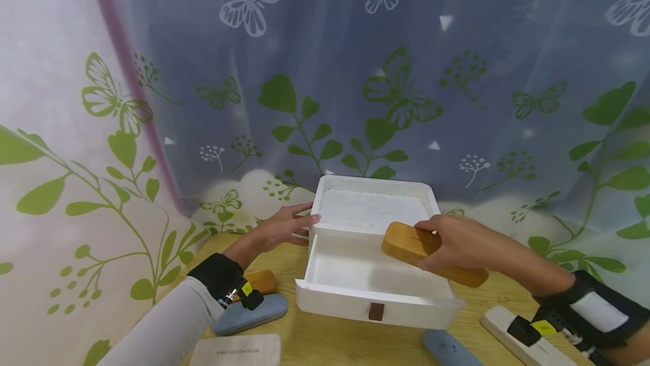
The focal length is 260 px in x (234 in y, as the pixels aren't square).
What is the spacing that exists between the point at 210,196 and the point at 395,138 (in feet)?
1.686

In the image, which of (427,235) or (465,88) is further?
(465,88)

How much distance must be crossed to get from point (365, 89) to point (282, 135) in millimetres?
205

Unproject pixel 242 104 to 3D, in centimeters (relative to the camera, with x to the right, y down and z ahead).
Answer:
(-17.3, -18.4, 53.8)

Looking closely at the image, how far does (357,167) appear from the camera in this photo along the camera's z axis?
62.4 cm

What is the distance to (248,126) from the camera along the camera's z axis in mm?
575

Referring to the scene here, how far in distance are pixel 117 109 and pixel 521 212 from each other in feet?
2.915

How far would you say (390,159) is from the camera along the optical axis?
23.59 inches

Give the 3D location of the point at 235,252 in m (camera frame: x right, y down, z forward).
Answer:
(-0.140, 0.121, 0.400)

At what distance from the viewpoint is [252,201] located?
2.368ft

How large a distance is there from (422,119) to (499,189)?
25.6cm

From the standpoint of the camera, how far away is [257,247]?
0.440 m

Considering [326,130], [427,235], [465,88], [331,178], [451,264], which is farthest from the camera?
[331,178]

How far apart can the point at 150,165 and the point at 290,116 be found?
340 millimetres

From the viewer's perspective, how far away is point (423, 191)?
631 mm

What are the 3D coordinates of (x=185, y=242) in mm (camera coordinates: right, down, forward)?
(-361, 170, 662)

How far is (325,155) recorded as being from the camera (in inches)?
24.35

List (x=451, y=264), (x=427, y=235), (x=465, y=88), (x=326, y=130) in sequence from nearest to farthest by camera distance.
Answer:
(x=451, y=264)
(x=427, y=235)
(x=465, y=88)
(x=326, y=130)

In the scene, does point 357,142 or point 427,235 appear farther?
point 357,142

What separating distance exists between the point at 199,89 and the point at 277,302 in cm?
53.5

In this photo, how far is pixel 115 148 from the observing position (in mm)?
486

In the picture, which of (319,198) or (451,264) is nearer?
(451,264)

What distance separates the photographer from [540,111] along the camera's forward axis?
1.526 feet
